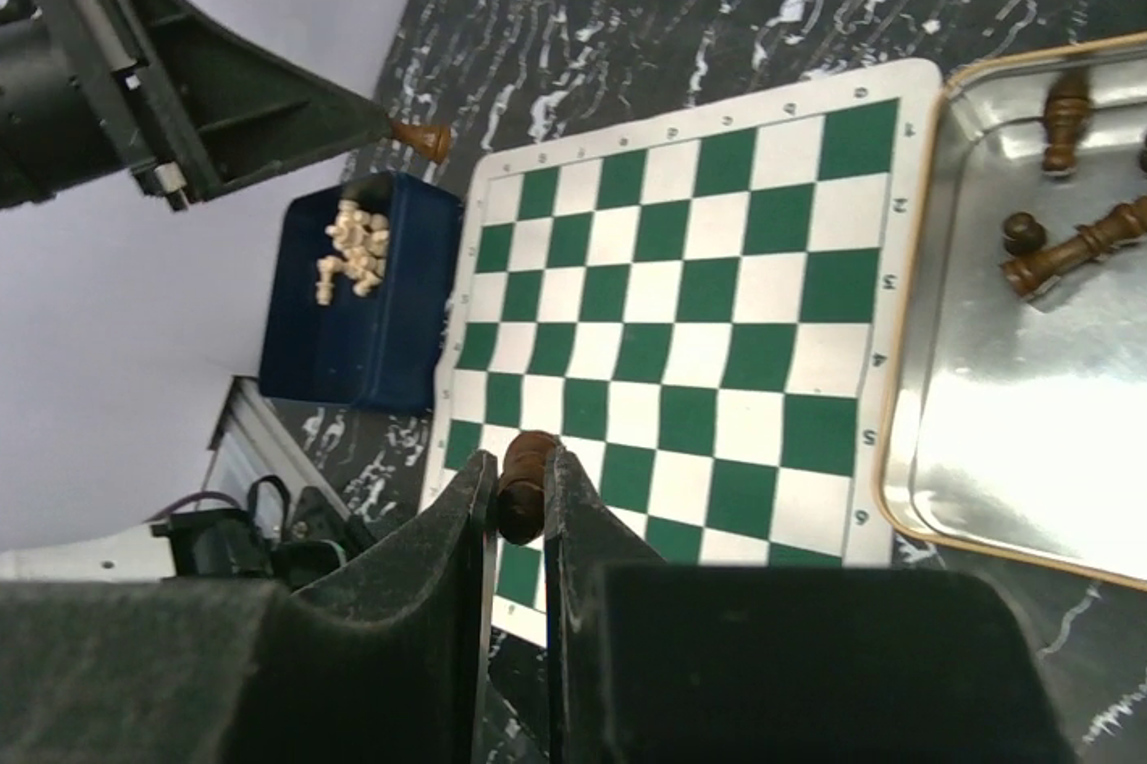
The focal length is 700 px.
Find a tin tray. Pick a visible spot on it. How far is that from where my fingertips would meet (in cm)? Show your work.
Where the fingertips would meet: pixel (521, 466), depth ≈ 14.9 cm
Tin tray: pixel (1058, 457), depth ≈ 27.0 cm
Forward = object depth - fingertip depth = 27.0 - 14.9 = 12.1 cm
Right of the fingertips ≈ 20.2 cm
Down from the fingertips ≈ 1.1 cm
Total distance = √(forward² + right² + down²) = √(12.1² + 20.2² + 1.1²) = 23.6 cm
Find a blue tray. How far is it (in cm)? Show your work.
Location: (349, 351)
Opposite edges: (343, 403), (380, 173)
Span in pixels = √((380 - 343)² + (403 - 173)²) = 233 px
Physical span ≈ 20.4 cm
Depth = focal length × physical span / span in pixels = 700 × 20.4 / 233 = 61.3 cm
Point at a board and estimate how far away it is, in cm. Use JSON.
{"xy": [684, 264], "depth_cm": 40.4}
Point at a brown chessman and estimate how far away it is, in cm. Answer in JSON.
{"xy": [1134, 218], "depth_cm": 25.4}
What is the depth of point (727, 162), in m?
0.39
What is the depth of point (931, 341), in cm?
30.5
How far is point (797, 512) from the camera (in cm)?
33.8
